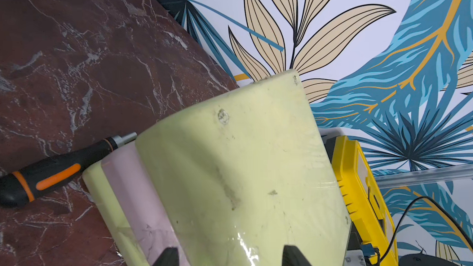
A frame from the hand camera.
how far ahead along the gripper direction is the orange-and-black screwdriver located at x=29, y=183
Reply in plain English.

10.0 cm along the approach axis.

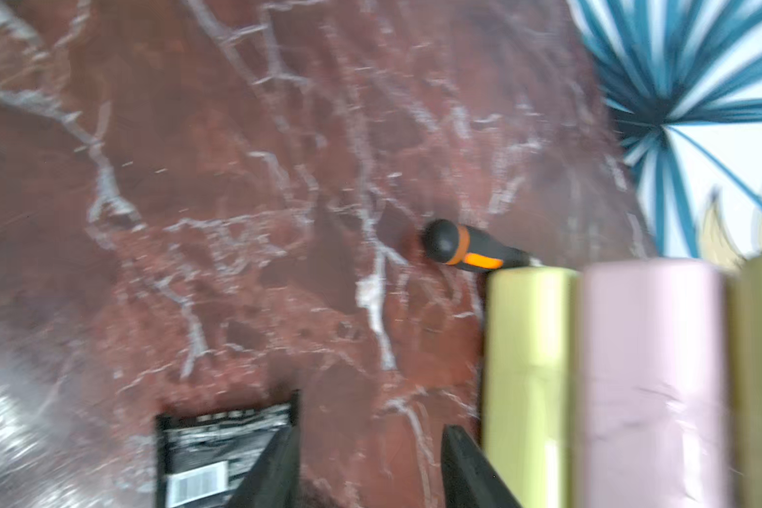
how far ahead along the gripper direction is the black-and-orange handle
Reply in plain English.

16.6 cm along the approach axis.

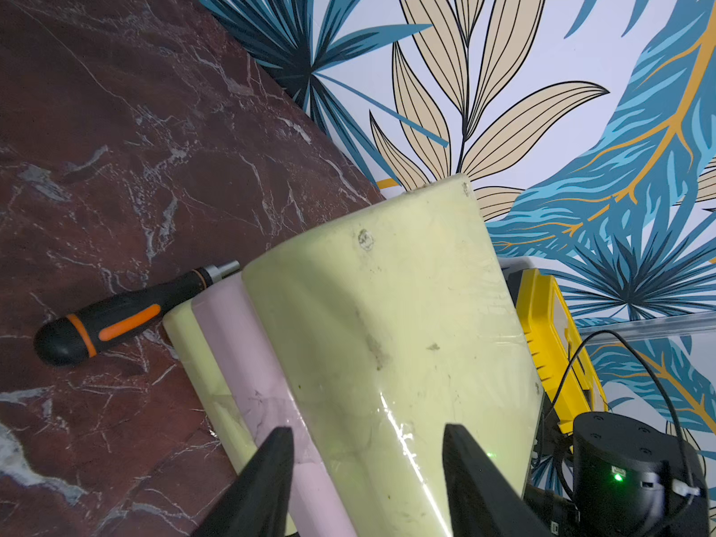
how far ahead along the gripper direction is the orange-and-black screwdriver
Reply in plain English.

10.2 cm along the approach axis.

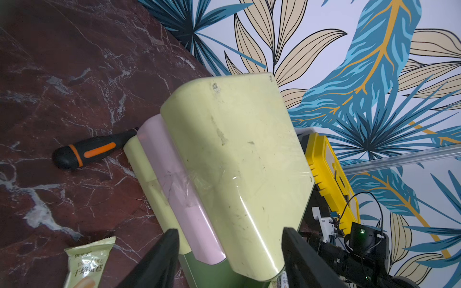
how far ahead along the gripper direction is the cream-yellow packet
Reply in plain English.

6.7 cm along the approach axis.

